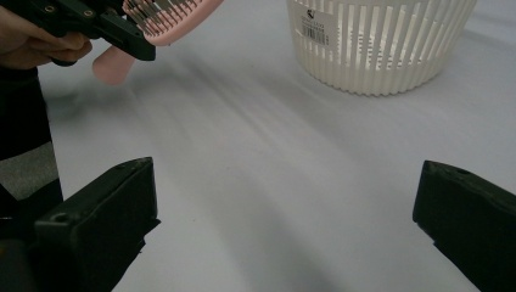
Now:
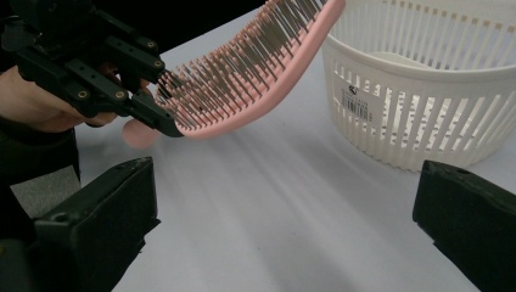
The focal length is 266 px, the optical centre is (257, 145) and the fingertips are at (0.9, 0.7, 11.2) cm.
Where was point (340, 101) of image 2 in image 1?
[301, 31]
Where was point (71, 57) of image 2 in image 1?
out of view
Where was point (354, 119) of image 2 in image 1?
[314, 47]
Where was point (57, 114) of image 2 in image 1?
[23, 44]
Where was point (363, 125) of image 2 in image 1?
[321, 51]
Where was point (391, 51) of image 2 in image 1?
out of view
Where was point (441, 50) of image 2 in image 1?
out of view
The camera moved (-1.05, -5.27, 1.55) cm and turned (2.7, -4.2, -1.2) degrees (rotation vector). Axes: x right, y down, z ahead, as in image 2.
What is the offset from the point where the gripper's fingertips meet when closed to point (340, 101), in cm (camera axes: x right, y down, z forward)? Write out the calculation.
Same point in image 1: (301, 31)
Lens distortion: small
Without the rotation = (301, 31) rotated by (-2.7, 4.2, 1.2) degrees = (323, 45)
Parallax in y = 45 - 101 = -56 px
Pixels from centre = 45 - 145 = -100 px
Depth = (focal length × move down - pixels from centre × move ahead) / parallax = (266 × (-5.27) - (-100) × 1.55) / (-56) = (-1401.82 - (-155)) / (-56) = -1246.82 / (-56) = 22.3 cm
Right of the camera = (x - centre x) × depth / focal length = (340 - 257) × 22.3 / 266 = 7.0 cm
Down from the camera = (y - centre y) × depth / focal length = (101 - 145) × 22.3 / 266 = -3.7 cm
Offset = (right, down, depth) - fingertips = (7.0, -3.7, 22.3) - (0.9, 0.7, 11.2) = (6.1, -4.4, 11.1) cm
If I closed now, would that point be between the fingertips? no
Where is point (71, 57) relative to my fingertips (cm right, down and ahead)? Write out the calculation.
Same point in image 1: out of view, so can't triangulate
Depth ≈ 18.6 cm
Right of the camera ≈ -13.2 cm
Down from the camera ≈ -6.2 cm
Offset = (right, down, depth) - fingertips = (-13.2, -6.2, 18.6) - (0.9, 0.7, 11.2) = (-14.1, -6.9, 7.4) cm
If I closed now, would that point be between the fingertips? no
